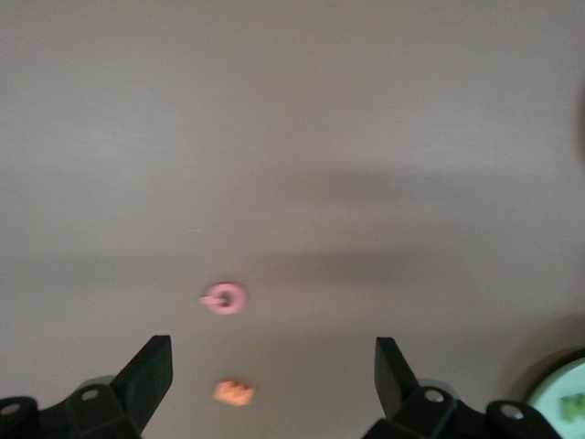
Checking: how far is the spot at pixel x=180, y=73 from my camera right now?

Looks like 32.5 centimeters.

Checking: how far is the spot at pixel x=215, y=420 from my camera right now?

Looks like 38.6 centimeters.

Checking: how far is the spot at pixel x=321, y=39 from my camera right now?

Looks like 33.2 centimeters.

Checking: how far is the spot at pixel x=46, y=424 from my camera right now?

Looks like 10.0 centimeters.

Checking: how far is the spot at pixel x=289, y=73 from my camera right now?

Looks like 33.4 centimeters.

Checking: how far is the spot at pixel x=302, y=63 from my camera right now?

Looks like 33.4 centimeters.

